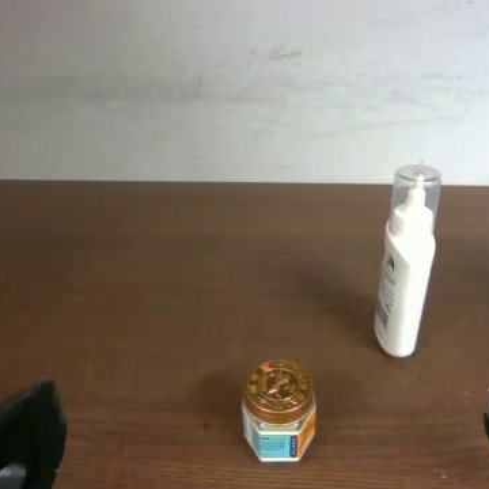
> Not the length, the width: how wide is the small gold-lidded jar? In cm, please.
4.2
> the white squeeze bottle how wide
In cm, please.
3.2
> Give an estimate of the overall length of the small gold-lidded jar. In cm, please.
5.9
